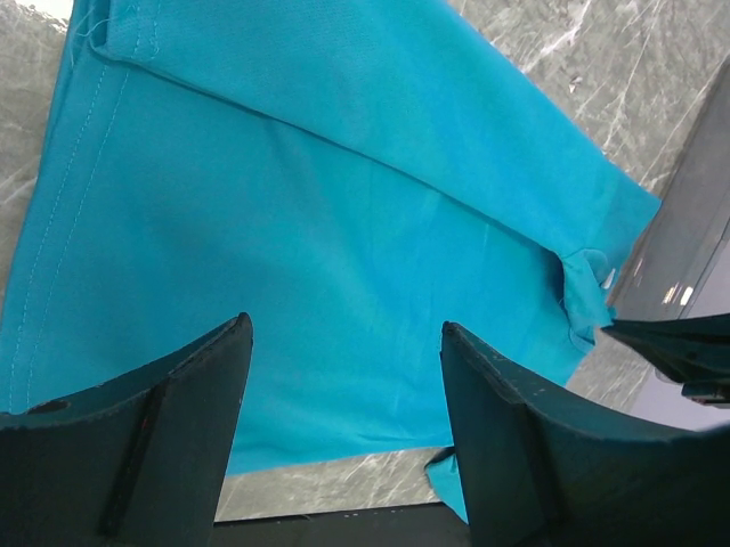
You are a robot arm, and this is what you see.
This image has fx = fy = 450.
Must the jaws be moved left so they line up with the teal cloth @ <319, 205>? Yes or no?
yes
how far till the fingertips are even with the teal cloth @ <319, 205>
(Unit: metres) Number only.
0.120
